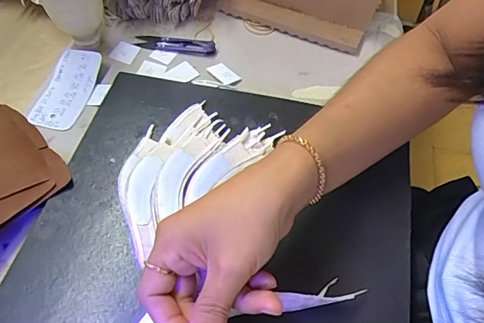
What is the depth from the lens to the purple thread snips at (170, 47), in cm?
49.6
